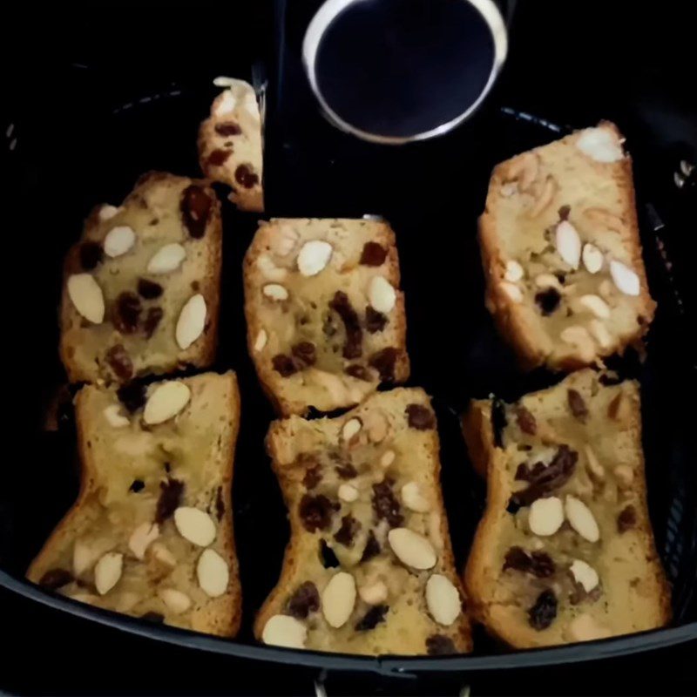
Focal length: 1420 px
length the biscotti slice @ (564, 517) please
7.9 cm.
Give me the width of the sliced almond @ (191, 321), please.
0.9 cm.
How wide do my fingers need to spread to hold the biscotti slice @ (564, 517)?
5.2 cm.
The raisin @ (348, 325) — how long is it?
2.3 cm.
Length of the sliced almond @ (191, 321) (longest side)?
1.9 cm.
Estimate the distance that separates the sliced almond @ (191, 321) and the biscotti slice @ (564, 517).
13.2 cm.
